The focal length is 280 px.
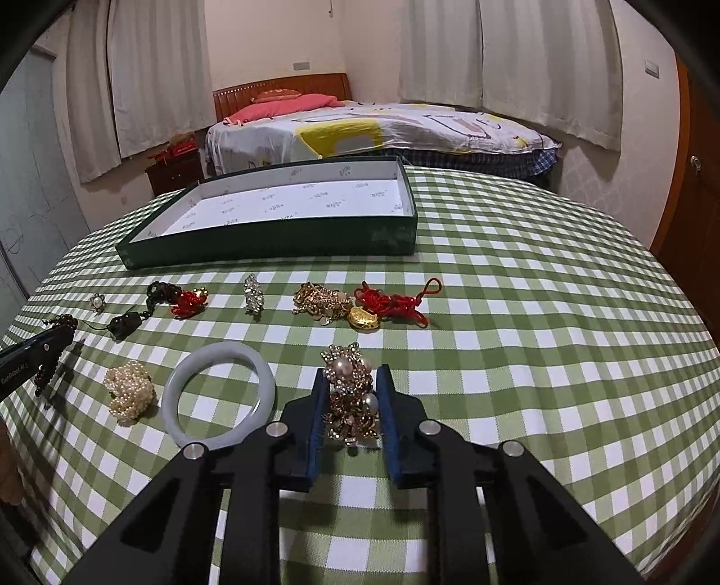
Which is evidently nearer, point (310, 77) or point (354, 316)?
point (354, 316)

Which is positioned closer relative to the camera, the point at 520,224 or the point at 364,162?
the point at 520,224

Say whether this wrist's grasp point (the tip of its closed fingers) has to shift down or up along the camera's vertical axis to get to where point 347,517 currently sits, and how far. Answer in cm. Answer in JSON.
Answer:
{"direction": "down", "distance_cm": 4.8}

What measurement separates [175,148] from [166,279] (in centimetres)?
221.8

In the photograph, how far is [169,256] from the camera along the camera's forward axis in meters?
0.24

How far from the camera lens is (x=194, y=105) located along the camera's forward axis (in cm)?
158.0

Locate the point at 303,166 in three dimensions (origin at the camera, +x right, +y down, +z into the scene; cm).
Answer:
(-7.1, -21.0, 36.5)

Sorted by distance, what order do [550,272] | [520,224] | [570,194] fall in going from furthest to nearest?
[570,194]
[520,224]
[550,272]

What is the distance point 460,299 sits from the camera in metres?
0.18

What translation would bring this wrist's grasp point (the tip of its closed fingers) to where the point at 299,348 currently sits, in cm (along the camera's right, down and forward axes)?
(-3.1, -1.3, 3.0)

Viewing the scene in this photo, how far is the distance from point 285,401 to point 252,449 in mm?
70

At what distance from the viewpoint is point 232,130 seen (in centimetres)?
108.6

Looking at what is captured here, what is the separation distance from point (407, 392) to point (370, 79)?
291.2 centimetres

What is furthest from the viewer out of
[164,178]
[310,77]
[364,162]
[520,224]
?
[310,77]

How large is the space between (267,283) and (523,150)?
49.89 inches

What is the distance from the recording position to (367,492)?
9.7cm

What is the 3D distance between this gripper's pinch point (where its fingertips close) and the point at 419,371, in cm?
3.7

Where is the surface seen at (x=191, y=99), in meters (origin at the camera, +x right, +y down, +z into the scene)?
(-1.362, -1.789, 1.532)

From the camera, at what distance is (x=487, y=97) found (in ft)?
3.89

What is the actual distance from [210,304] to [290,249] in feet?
0.27

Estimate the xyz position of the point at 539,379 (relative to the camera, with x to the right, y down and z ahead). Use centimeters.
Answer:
(10.7, 4.0, 12.7)

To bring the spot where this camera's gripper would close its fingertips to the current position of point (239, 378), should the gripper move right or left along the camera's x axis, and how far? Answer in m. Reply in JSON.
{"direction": "left", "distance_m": 0.065}

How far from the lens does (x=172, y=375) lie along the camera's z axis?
5.44 inches

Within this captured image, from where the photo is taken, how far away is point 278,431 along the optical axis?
73 millimetres

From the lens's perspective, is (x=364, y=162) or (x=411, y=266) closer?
(x=411, y=266)

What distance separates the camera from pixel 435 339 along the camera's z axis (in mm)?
156

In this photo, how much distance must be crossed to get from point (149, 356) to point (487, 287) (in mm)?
254
